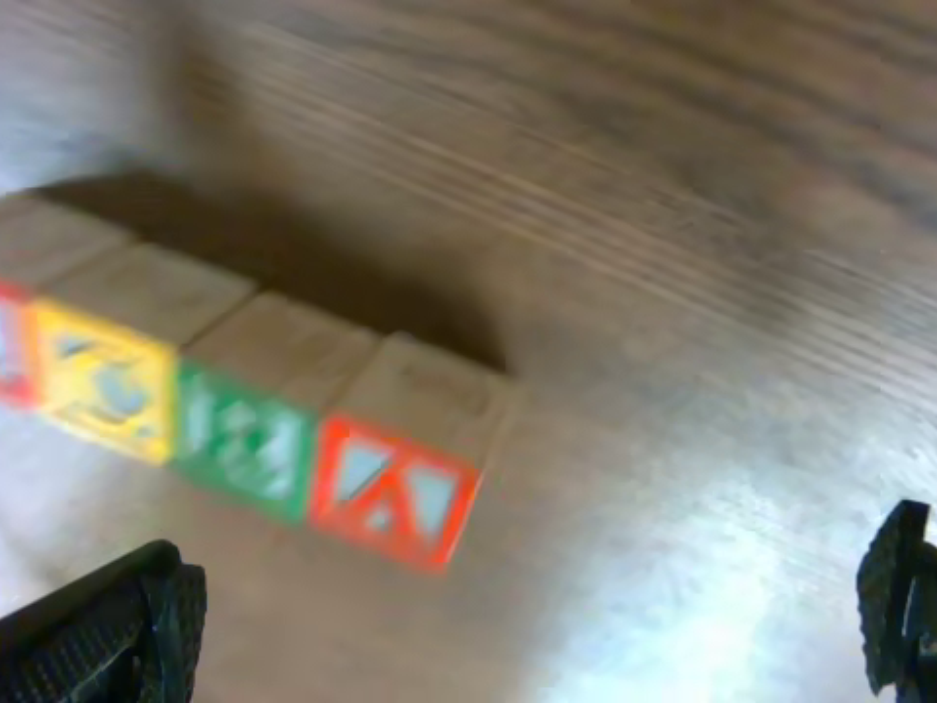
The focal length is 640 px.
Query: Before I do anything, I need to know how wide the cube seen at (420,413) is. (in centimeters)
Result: 2.9
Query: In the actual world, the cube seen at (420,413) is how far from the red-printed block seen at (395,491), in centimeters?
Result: 1.5
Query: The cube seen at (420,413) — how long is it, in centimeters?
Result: 4.2
